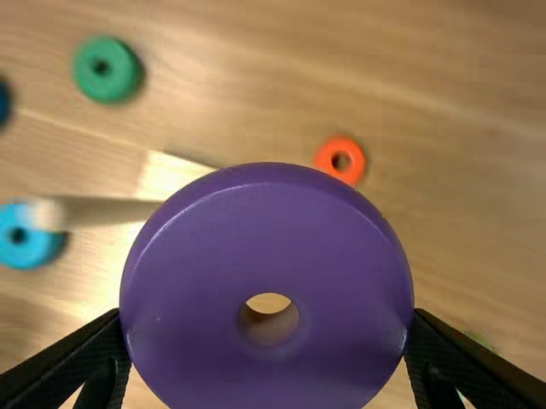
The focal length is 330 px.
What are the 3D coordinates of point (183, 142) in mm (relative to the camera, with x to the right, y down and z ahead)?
(-75, -57, 298)

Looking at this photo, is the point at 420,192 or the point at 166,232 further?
the point at 420,192

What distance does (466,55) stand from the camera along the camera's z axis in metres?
0.289

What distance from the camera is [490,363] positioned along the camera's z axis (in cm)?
6.1

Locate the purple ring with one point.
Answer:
(197, 256)

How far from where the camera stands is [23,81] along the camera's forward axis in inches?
11.90

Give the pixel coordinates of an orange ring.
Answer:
(340, 161)

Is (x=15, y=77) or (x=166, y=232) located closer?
(x=166, y=232)

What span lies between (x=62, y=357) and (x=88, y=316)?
0.915 feet

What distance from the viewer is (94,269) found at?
30.3 cm

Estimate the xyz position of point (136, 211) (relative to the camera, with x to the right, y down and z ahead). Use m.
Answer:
(-0.119, 0.005, 0.301)

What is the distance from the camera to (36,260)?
290 mm

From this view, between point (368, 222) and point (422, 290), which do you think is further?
point (422, 290)

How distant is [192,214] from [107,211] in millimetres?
261

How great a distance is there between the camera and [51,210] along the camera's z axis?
30.4 cm

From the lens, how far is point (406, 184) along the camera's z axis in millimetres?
293

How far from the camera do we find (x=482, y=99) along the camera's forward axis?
0.950 ft

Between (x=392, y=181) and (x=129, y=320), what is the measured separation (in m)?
0.261

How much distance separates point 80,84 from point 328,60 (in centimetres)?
21.7
